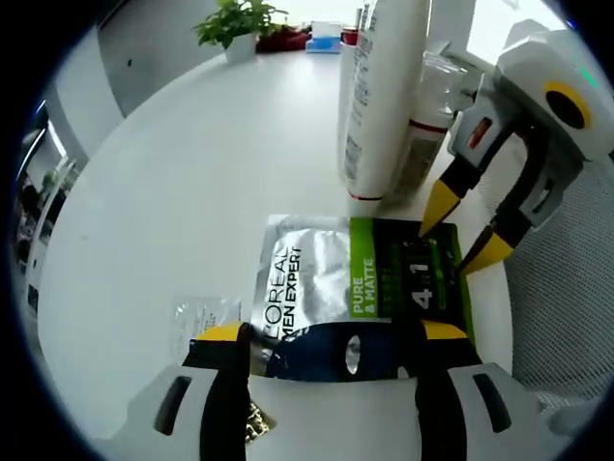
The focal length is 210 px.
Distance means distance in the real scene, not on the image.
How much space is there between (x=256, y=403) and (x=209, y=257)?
0.376 feet

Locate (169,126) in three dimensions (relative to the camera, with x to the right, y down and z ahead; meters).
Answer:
(-0.289, -0.215, 0.313)

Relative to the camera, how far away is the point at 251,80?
1.260 ft

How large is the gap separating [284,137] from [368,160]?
155mm

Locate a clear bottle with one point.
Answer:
(418, 134)

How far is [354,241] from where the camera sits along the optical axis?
5.73 inches

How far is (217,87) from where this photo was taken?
0.41 metres

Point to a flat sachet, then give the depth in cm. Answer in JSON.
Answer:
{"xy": [360, 279], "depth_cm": 13.0}

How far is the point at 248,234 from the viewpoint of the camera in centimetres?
15.9

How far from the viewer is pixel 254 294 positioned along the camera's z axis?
5.27 inches

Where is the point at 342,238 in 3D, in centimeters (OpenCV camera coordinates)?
(2.6, 0.6, 14.8)

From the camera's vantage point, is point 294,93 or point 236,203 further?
point 294,93

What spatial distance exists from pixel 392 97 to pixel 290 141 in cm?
16.8

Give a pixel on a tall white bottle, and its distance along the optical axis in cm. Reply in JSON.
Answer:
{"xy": [379, 96], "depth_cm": 6.7}

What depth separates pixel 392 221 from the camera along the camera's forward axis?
0.496ft

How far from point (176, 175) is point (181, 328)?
182 mm

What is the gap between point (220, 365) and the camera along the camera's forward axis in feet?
0.21

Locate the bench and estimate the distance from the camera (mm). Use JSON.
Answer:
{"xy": [190, 172], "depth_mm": 212}

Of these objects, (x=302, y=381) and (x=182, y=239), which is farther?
(x=182, y=239)

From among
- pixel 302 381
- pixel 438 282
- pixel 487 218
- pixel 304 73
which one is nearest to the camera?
pixel 302 381

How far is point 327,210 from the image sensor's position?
16.4cm
